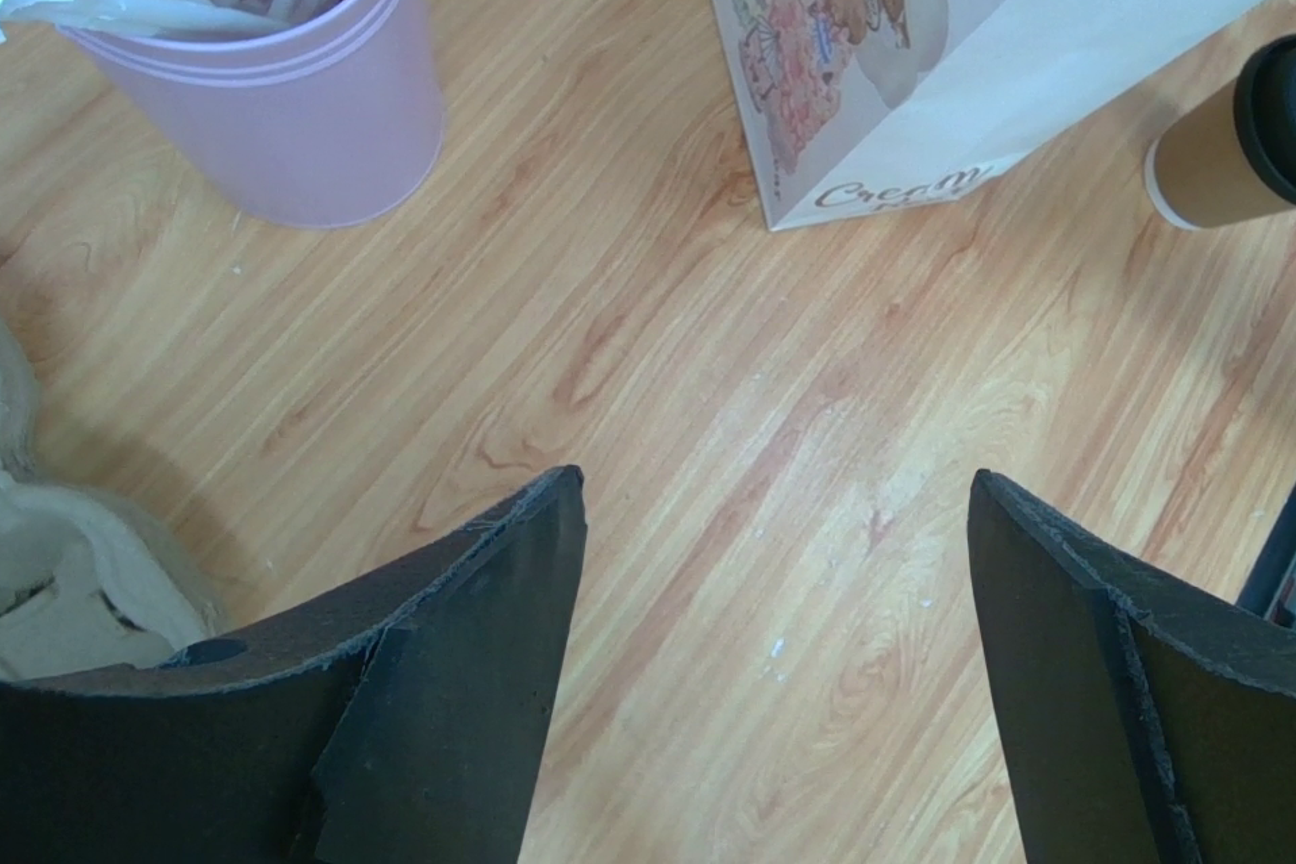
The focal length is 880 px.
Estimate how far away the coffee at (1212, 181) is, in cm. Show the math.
True size ~ 6.4 cm
Edges: (1182, 117), (1232, 223)
Size in pixels = sqrt((1232 - 1182)**2 + (223 - 117)**2) = 117 px
Distance from the camera = focal length * true size / size in pixels = 880 * 6.4 / 117 = 48.1 cm
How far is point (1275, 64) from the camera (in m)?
0.421
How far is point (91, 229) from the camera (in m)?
0.352
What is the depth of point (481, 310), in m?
0.394
